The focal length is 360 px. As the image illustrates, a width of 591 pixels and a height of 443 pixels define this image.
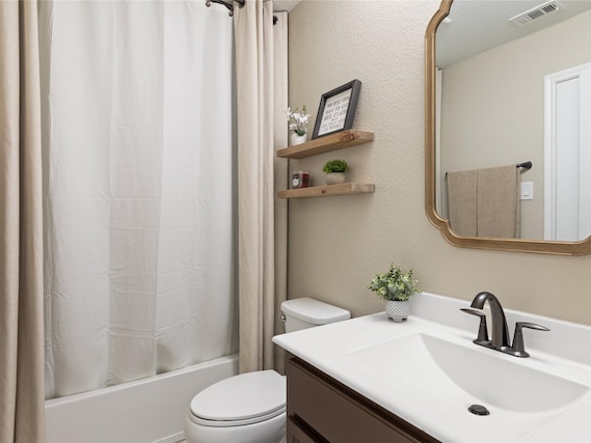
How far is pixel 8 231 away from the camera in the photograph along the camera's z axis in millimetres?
1391

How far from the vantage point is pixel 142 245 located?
1.78 meters

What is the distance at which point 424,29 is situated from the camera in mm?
1319

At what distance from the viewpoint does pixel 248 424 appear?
1312 millimetres

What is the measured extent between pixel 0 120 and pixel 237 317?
140cm

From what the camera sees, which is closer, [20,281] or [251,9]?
[20,281]

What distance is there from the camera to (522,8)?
1.05 m

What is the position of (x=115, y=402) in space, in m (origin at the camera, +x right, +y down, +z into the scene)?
(-0.84, 0.85, 1.72)

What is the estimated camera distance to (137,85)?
1.75 m

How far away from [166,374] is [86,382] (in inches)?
14.1

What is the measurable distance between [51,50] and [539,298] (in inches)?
79.9

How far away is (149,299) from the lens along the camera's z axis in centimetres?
181

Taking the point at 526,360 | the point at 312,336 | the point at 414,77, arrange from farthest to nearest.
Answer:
the point at 414,77 > the point at 312,336 > the point at 526,360

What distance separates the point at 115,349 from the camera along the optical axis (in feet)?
5.76

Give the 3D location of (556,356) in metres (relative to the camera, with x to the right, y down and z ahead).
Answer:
(0.69, 0.36, 0.95)

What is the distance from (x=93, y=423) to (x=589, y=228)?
2039mm

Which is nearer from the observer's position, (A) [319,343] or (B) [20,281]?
(A) [319,343]

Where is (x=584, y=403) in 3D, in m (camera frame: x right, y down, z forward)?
(0.58, 0.37, 0.72)

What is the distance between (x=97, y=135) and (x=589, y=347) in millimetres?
1940

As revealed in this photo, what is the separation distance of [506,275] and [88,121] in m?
1.77

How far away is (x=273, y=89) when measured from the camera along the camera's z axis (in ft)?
6.72

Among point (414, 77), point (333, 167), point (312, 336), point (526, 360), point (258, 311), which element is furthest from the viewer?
point (258, 311)
